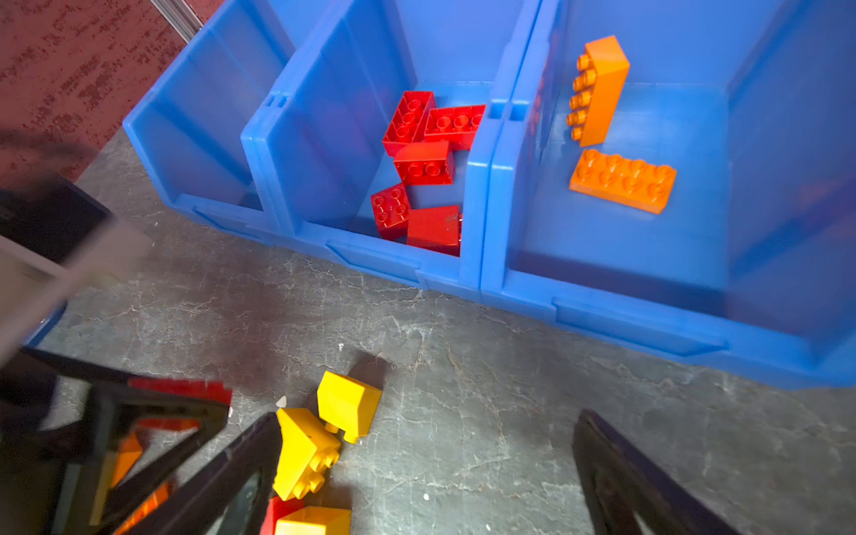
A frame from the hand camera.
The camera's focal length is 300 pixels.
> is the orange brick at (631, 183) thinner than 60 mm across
Yes
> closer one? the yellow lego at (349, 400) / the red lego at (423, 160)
yellow lego
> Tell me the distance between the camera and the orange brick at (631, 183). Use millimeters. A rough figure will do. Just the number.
216
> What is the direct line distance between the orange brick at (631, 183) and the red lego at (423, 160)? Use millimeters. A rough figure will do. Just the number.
156
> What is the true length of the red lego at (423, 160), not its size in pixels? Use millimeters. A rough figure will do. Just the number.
51
